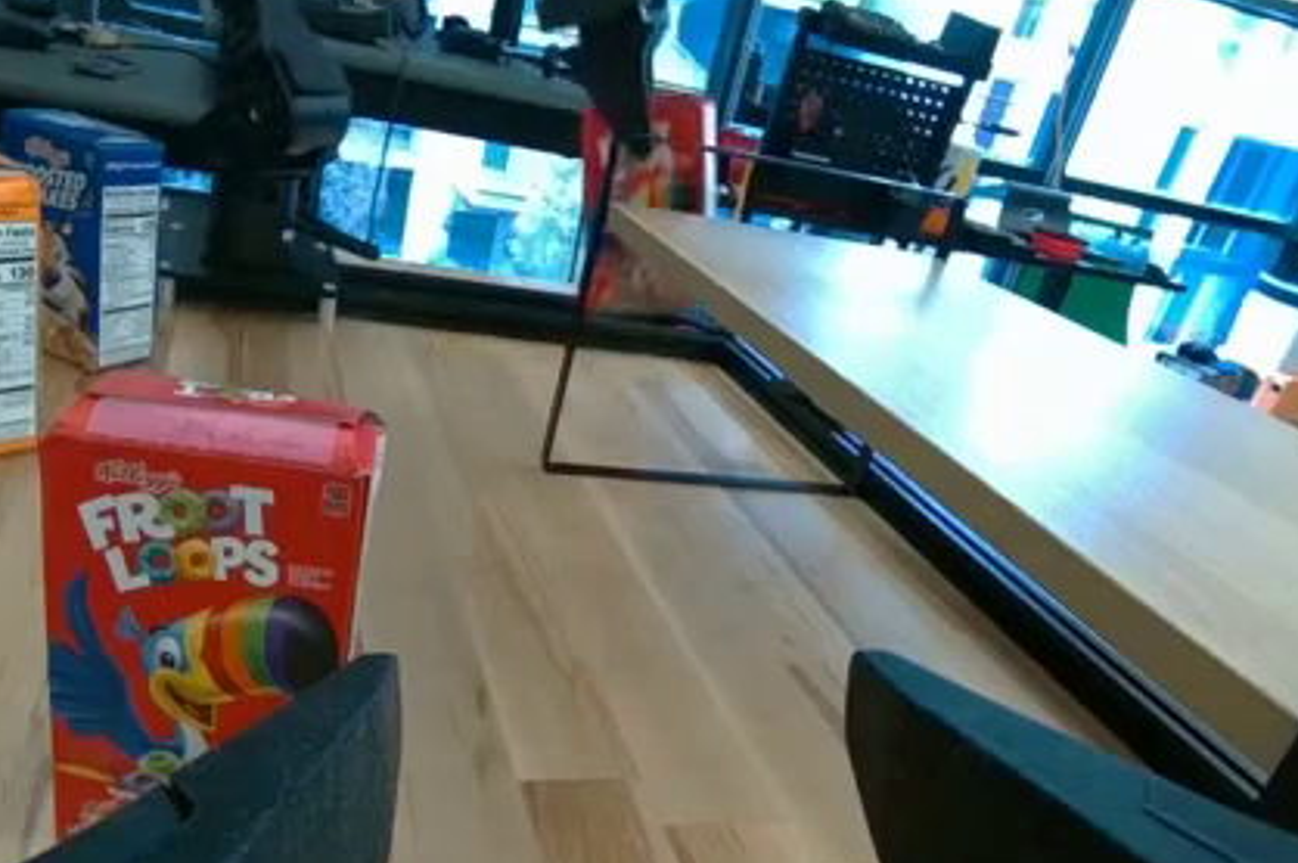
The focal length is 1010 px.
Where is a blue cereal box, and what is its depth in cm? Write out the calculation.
Position in the image: (97, 162)
Endpoints: (80, 116), (80, 364)
Span in pixels = 364 - 116 = 248 px
Physical span ≈ 12.8 cm
Depth = focal length × physical span / span in pixels = 1010 × 12.8 / 248 = 52.1 cm
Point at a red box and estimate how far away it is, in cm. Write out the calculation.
Position in the image: (206, 482)
Endpoints: (48, 605), (355, 605)
Span in pixels = 355 - 48 = 307 px
Physical span ≈ 7.2 cm
Depth = focal length × physical span / span in pixels = 1010 × 7.2 / 307 = 23.7 cm
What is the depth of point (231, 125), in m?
0.65
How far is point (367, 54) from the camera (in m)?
1.05
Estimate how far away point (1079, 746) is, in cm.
8.0
